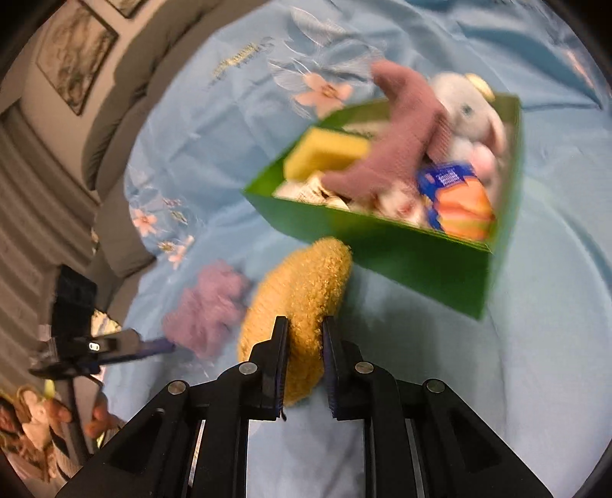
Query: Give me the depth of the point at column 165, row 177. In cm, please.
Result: 49.5
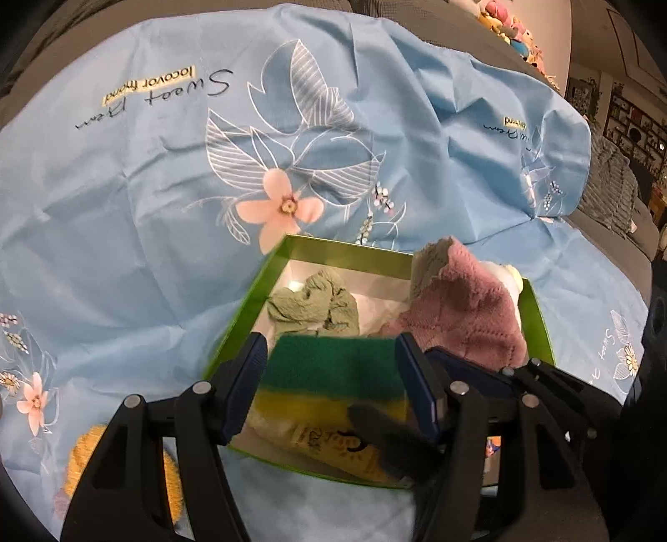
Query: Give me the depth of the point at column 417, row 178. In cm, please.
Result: 30.1
